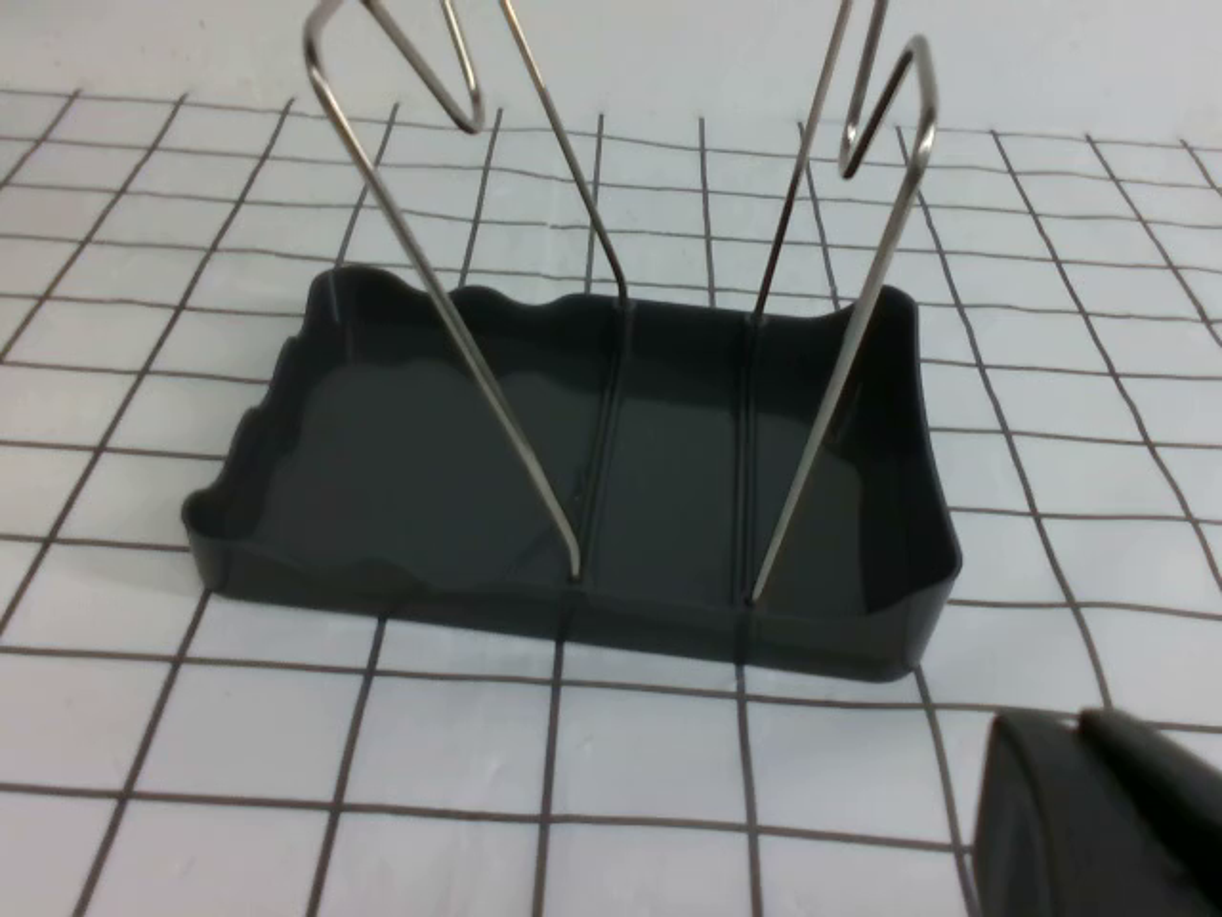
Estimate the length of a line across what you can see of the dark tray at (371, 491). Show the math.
True size ≈ 20.9 cm
Edges: (258, 406), (940, 491)
Size in the image = √((940 - 258)² + (491 - 406)²) = 687 px
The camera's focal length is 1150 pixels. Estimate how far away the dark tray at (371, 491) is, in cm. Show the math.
Depth = focal length · true size / size in the image = 1150 · 20.9 / 687 = 35.0 cm
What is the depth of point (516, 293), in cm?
44.7
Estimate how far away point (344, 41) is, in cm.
53.9
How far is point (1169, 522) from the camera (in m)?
0.370
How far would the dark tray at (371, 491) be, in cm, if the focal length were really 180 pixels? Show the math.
Depth = focal length · true size / size in the image = 180 · 20.9 / 687 = 5.5 cm
